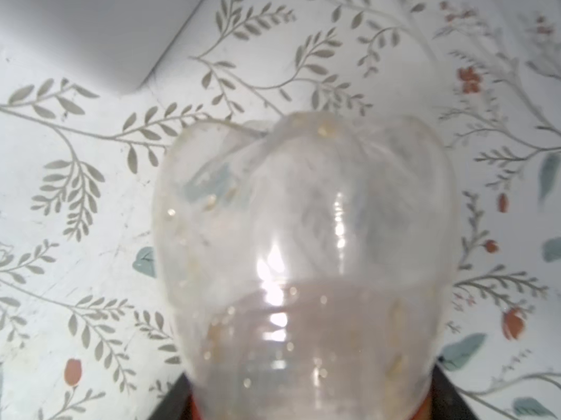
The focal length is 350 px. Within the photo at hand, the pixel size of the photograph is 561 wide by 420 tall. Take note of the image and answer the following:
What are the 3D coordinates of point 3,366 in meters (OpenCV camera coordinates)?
(-0.105, 0.055, 0.155)

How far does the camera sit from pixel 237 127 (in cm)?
16.0

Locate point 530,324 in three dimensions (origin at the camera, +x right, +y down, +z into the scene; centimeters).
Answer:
(14.1, 6.0, 19.3)

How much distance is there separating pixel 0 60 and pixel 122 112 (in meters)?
0.047

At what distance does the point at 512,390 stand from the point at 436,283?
7.5 centimetres

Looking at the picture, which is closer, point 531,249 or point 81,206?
point 81,206

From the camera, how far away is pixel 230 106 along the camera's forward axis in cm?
15.9

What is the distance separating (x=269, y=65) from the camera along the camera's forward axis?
0.161 metres

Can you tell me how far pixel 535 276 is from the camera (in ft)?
0.630

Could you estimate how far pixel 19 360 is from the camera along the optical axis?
0.155m

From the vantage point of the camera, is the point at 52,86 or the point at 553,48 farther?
the point at 553,48

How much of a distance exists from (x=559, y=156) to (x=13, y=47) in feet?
0.895

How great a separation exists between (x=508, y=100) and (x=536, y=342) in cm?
12.9

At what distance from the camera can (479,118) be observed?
18.0 cm

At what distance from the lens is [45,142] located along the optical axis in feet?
0.491

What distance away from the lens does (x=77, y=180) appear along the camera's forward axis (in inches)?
6.01

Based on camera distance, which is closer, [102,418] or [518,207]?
[102,418]
